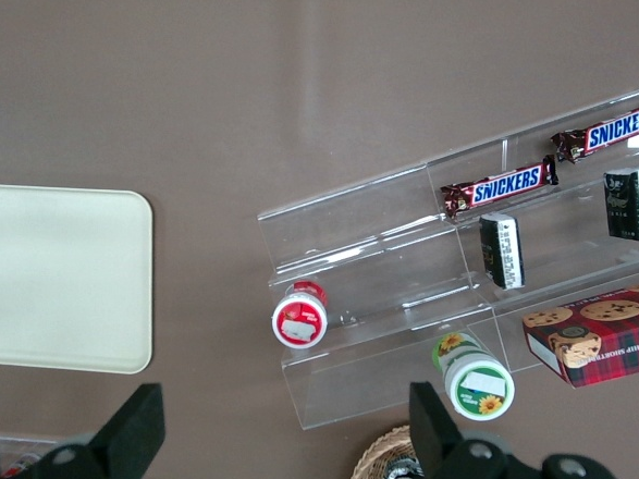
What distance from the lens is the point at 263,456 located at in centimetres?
61.2

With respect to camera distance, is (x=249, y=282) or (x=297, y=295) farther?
(x=249, y=282)

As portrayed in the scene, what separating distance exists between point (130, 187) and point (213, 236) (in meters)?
0.130

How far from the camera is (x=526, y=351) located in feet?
1.533

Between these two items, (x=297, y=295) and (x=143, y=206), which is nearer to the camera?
(x=297, y=295)

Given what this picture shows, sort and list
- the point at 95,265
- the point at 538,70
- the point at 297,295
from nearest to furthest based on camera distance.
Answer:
the point at 297,295
the point at 538,70
the point at 95,265

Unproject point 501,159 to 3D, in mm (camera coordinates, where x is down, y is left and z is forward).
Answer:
(-101, -228, 544)

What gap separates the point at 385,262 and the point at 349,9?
319 millimetres

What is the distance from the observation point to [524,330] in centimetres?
44.8

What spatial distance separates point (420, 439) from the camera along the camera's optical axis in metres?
0.127

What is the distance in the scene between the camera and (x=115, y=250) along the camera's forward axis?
1.932 feet

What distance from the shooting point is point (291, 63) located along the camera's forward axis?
544 millimetres

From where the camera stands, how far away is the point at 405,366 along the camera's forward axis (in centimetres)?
52.3

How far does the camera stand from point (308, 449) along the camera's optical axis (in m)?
0.606

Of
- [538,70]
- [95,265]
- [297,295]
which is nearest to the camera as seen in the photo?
[297,295]

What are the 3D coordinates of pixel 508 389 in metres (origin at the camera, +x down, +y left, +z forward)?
(0.118, -0.149, 0.342)

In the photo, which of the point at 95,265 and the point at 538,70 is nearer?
the point at 538,70

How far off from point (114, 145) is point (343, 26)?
1.092ft

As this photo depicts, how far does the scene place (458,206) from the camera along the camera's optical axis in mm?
496

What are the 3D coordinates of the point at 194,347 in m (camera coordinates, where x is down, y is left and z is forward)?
(0.150, 0.173, 0.598)

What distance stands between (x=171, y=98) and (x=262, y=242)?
220 mm

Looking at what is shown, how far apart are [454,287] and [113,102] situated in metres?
0.507

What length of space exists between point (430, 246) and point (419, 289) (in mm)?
59
